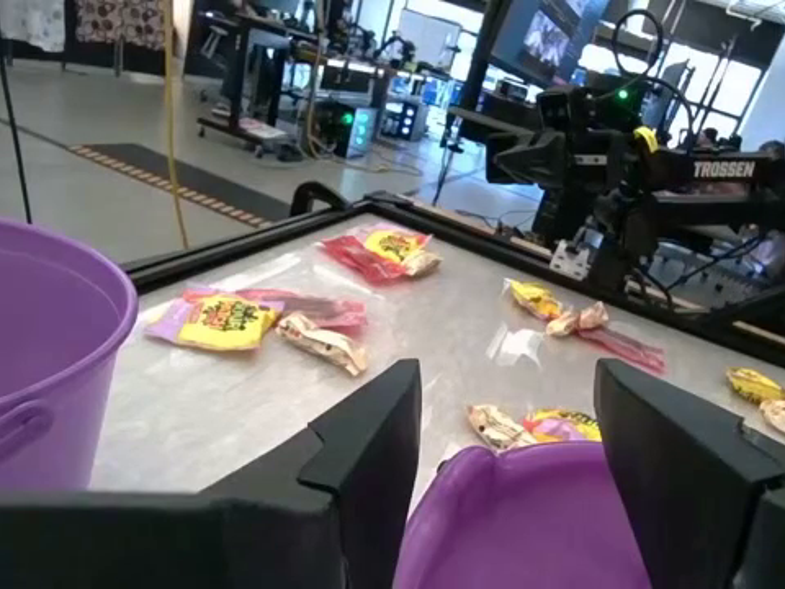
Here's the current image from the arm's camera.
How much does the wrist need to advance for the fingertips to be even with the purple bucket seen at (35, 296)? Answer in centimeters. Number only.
11.4
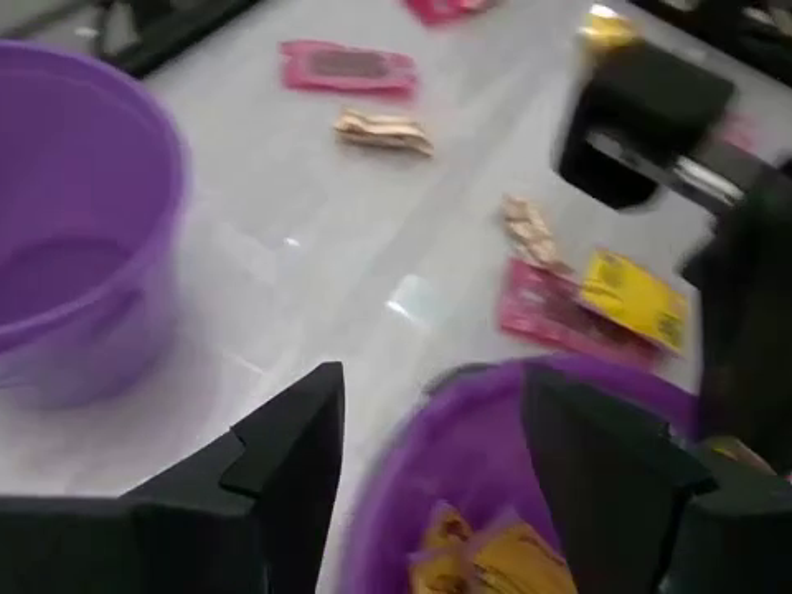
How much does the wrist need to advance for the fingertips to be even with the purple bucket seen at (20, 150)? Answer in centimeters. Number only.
17.4
